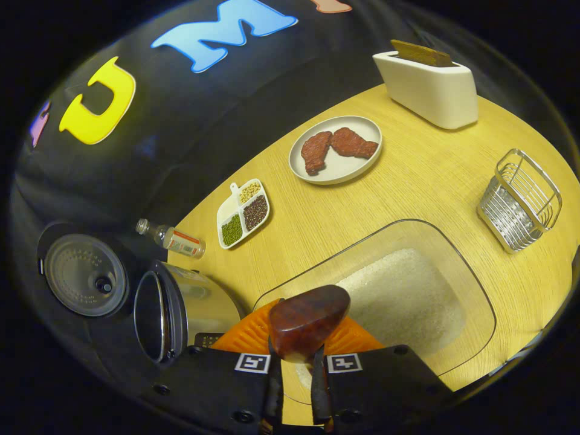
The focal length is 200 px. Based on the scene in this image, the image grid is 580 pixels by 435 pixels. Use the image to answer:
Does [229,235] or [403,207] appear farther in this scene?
[229,235]

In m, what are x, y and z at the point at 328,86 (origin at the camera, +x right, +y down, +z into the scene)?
(0.119, -0.482, 0.478)

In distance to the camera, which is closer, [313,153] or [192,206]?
[313,153]

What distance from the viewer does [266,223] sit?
0.396 metres

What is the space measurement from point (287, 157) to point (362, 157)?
202 millimetres

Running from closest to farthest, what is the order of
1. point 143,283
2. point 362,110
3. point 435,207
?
point 435,207, point 143,283, point 362,110

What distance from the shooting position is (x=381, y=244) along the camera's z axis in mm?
248

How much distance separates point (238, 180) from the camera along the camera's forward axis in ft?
1.779

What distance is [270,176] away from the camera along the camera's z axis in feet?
1.523

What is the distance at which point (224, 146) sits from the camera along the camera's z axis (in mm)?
539

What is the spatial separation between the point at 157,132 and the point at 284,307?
0.616 metres

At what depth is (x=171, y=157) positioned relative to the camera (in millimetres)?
496

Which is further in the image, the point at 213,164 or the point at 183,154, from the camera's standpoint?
the point at 213,164

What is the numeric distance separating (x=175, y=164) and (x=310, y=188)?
0.450m

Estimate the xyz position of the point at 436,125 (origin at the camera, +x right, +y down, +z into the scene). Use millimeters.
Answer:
(298, -219, 264)

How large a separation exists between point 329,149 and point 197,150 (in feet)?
1.307

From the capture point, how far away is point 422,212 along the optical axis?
0.232m

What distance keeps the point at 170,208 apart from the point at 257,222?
0.453m

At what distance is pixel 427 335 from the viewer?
5.64 inches

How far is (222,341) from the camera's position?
7.6cm

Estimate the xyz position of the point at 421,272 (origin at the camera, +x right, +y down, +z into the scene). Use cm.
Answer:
(16.7, 7.9, 19.4)

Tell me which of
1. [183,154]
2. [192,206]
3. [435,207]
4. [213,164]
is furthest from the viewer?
[192,206]

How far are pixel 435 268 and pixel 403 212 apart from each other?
0.344ft
